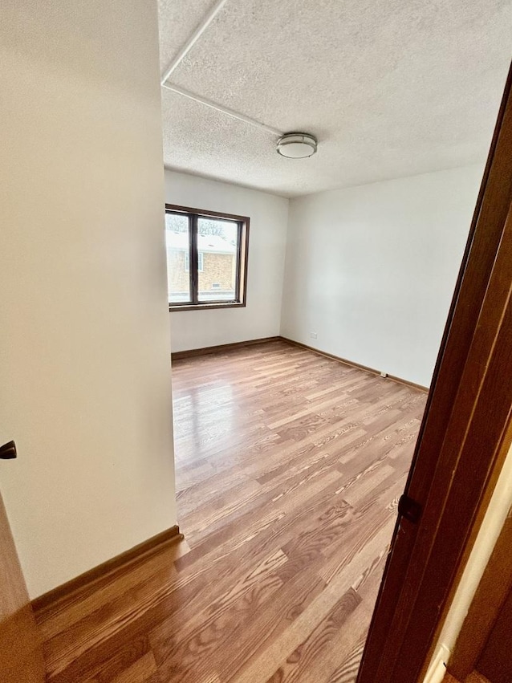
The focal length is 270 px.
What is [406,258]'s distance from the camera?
3.30 m

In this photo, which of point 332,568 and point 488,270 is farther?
point 332,568

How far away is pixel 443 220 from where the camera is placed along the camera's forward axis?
2.95 metres

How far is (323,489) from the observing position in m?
1.83

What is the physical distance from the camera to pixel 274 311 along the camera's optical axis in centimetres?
502

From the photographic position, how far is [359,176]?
3235 mm

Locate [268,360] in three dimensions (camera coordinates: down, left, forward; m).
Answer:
(0.29, -0.19, 4.16)

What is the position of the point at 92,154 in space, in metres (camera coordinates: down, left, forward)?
(-0.60, 0.52, 0.87)

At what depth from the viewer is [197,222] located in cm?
382

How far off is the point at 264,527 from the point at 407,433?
5.32ft

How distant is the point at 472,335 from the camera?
48 cm

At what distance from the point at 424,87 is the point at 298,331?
139 inches

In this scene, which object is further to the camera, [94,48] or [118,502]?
[118,502]

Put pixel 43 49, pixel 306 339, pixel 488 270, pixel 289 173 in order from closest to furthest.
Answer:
pixel 488 270, pixel 43 49, pixel 289 173, pixel 306 339

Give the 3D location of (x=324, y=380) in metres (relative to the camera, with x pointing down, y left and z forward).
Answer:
(0.50, -0.90, 3.54)

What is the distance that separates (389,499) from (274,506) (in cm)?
76

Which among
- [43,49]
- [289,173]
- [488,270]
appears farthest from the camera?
[289,173]

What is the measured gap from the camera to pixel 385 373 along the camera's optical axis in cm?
370

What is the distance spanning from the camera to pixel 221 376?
353 cm

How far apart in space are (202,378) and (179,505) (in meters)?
1.87

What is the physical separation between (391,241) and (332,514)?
3143mm

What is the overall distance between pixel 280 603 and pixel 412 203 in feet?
12.5

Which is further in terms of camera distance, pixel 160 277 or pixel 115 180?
pixel 160 277
